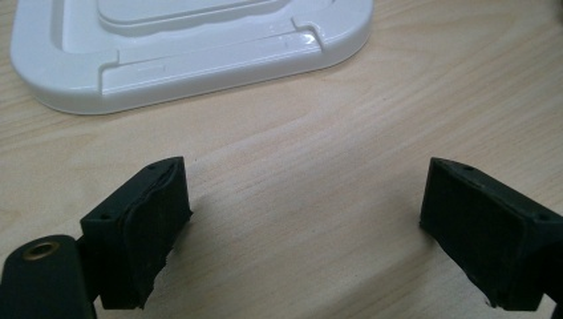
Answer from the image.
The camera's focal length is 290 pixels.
**So which is further, the surface at (243, 226) or the surface at (33, 36)?
[1] the surface at (33, 36)
[2] the surface at (243, 226)**
[1] the surface at (33, 36)

**For this image, determine the depth of the surface at (353, 291).
[1] 9.1 cm
[2] 5.6 cm
[3] 14.9 cm**
[1] 9.1 cm

**Which of the surface at (28, 153) or the surface at (175, 32) is the shorter distance from the camera?
[1] the surface at (28, 153)
[2] the surface at (175, 32)**
[1] the surface at (28, 153)

**I'd like the distance from the camera to the surface at (368, 227).
[1] 6.5 cm
[2] 10.1 cm**
[2] 10.1 cm

